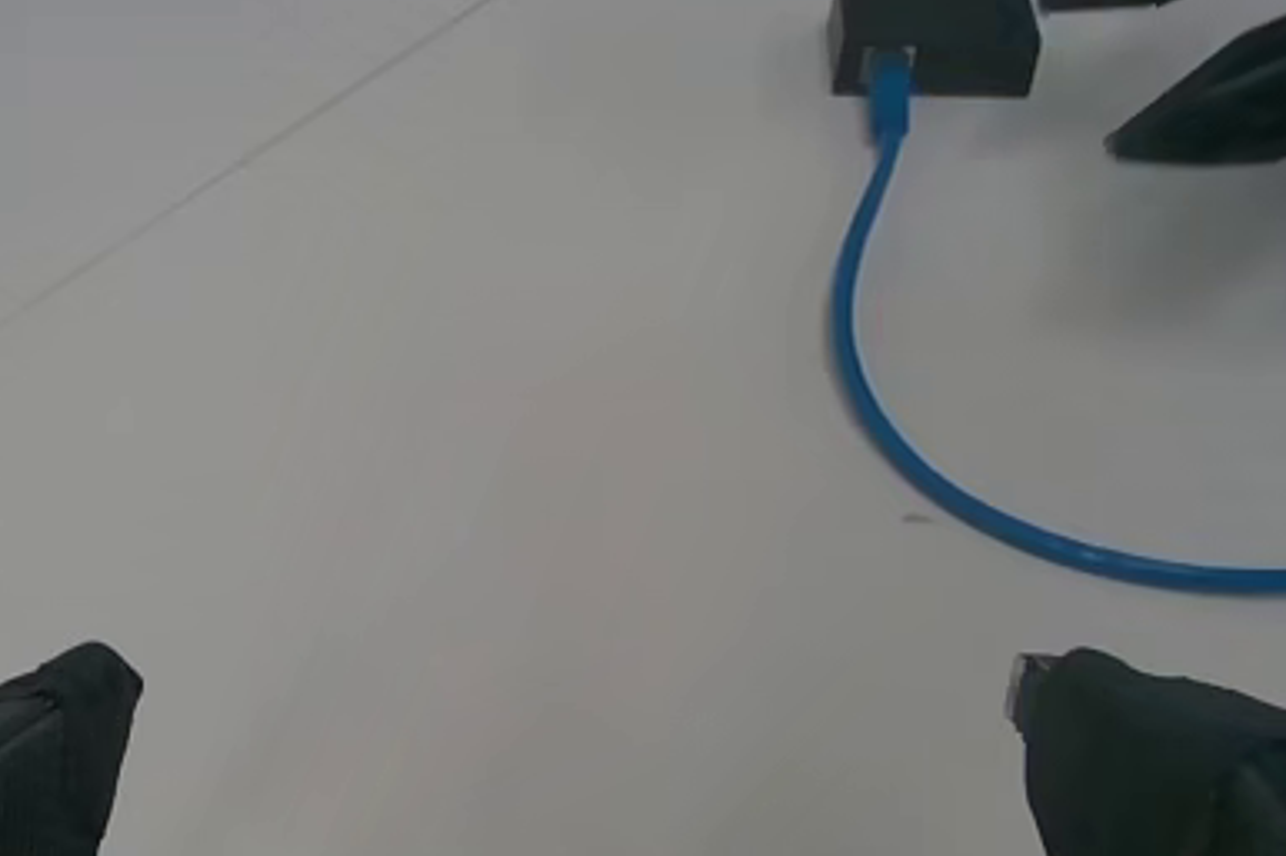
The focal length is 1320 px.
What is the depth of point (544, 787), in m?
0.21
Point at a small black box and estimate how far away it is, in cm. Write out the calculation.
Position in the image: (931, 28)
Endpoints: (827, 34), (1037, 34)
Apparent size = 1037 - 827 = 210 px
Physical size ~ 5.2 cm
Distance = focal length * physical size / apparent size = 1320 * 5.2 / 210 = 32.7 cm
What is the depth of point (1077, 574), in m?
0.24
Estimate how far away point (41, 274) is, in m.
0.33
